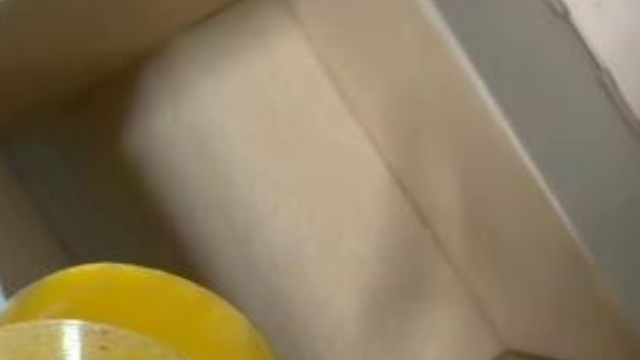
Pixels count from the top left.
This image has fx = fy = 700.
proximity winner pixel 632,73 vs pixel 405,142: Pixel 405,142
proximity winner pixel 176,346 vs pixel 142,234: Pixel 176,346
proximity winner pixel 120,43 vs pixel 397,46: Pixel 397,46
